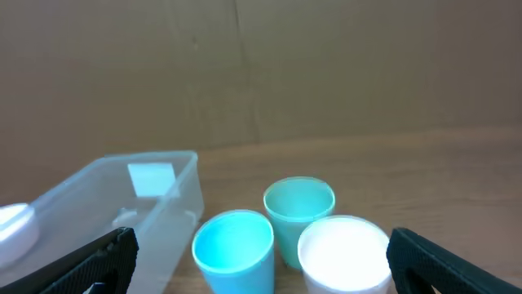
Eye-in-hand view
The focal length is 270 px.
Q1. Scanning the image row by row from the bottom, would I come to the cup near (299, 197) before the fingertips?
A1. no

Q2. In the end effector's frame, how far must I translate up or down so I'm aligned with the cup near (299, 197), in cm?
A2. 12.4 down

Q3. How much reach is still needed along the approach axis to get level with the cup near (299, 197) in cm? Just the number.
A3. 20.2

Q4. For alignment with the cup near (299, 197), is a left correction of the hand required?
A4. no

